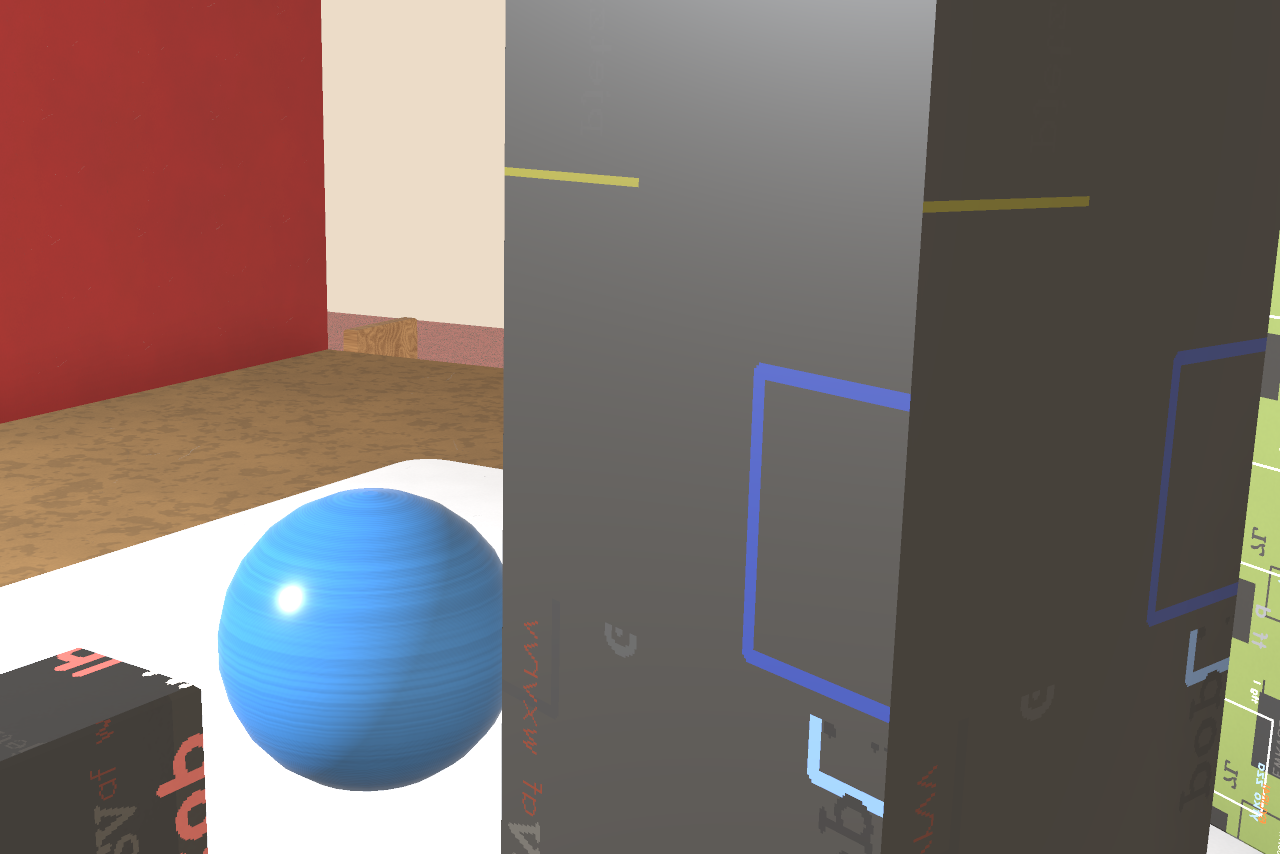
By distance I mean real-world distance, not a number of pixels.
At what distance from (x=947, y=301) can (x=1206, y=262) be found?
4.7cm

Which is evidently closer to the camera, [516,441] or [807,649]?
[807,649]

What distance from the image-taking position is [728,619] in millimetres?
162

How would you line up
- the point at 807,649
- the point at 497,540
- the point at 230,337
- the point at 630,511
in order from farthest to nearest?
the point at 230,337, the point at 497,540, the point at 630,511, the point at 807,649

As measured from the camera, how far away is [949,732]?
6.00 inches

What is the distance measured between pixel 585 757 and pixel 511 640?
2.0 cm

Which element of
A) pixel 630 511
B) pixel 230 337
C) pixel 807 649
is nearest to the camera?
pixel 807 649

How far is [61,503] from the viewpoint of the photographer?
58.6 centimetres

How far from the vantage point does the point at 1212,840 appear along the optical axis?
333 millimetres

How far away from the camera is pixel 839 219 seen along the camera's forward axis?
0.143m

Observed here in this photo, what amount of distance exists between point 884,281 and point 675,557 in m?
0.045

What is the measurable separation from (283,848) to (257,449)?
15.28 inches

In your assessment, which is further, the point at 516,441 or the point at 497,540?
the point at 497,540

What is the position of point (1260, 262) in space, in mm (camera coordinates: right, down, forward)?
(75, -20, 176)

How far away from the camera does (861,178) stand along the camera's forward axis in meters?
0.140

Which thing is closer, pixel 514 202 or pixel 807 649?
pixel 807 649

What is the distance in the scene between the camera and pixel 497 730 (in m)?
0.381

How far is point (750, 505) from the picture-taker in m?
0.157

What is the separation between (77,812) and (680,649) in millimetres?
93

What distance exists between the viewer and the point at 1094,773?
0.173 m

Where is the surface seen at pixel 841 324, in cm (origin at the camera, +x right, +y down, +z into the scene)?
(2.0, -1.0, 14.4)

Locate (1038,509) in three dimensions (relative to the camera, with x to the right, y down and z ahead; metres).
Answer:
(0.042, 0.009, 0.156)

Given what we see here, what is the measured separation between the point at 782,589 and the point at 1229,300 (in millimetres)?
66
